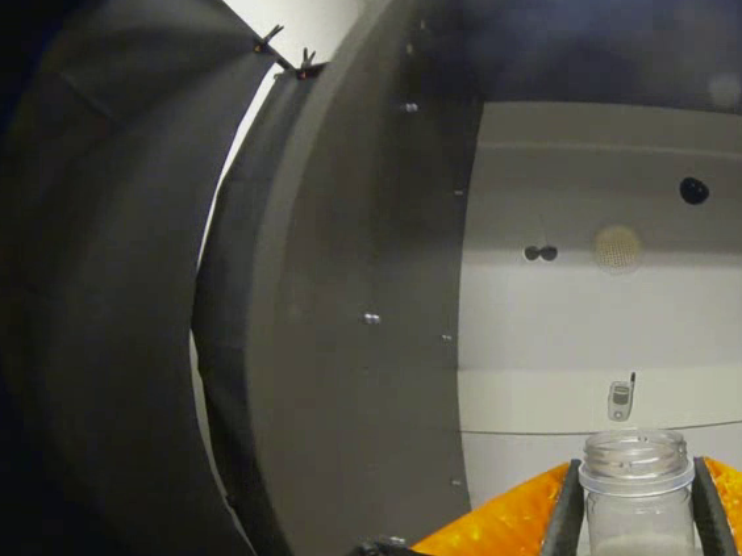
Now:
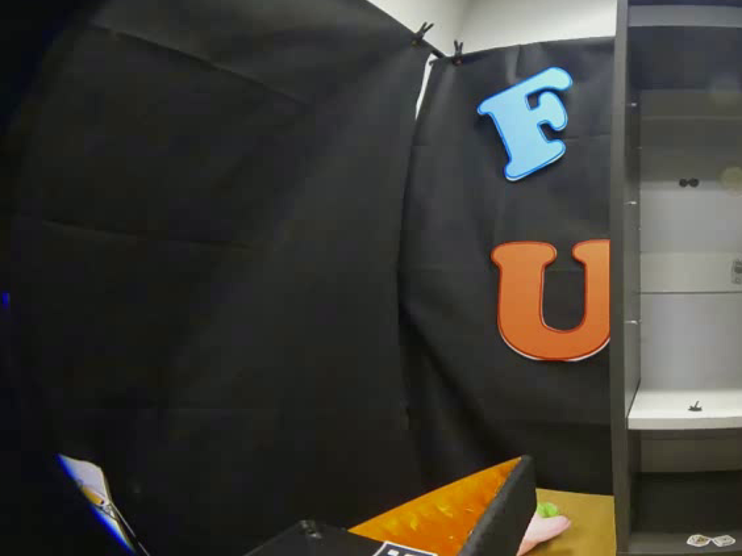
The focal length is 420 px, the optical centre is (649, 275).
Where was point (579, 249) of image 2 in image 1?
hidden
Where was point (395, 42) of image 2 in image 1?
[235, 47]
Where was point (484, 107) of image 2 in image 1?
hidden
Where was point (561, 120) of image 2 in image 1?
hidden
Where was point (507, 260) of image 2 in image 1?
hidden
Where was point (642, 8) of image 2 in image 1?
out of view
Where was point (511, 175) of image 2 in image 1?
hidden
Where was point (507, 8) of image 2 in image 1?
hidden
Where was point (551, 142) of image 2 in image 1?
hidden
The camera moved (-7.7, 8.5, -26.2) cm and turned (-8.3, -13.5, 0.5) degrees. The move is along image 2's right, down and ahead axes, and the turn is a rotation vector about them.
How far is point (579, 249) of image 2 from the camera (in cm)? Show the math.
In image 1: hidden, so can't triangulate
Depth by eye ≈ 82.4 cm
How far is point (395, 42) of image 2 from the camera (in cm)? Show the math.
In image 1: (235, 47)
Lens distortion: too large to triangulate
Depth by eye ≈ 73.5 cm
